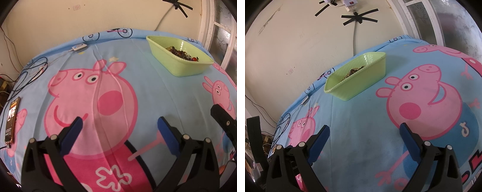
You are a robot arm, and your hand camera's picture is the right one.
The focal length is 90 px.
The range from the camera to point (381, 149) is 11 cm.
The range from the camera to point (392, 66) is 25 cm.
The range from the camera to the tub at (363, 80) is 20 cm.
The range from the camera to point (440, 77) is 13 cm.
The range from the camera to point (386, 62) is 28 cm.
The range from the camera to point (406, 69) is 20 cm.
